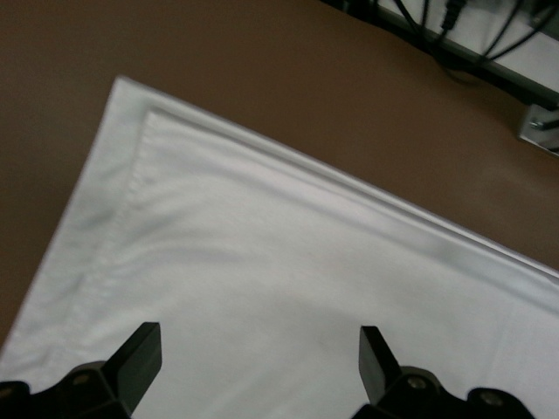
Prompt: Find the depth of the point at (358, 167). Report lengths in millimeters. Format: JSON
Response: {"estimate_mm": 354}

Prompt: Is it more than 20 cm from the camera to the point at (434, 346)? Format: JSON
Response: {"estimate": true}

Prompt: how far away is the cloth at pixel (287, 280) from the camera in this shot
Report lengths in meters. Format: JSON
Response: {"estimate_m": 0.349}

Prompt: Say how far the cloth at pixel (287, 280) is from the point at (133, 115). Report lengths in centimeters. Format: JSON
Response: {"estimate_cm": 22.4}

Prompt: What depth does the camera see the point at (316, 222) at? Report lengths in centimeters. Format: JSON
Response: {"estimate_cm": 34.9}

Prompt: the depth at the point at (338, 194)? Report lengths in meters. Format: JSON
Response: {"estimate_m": 0.350}

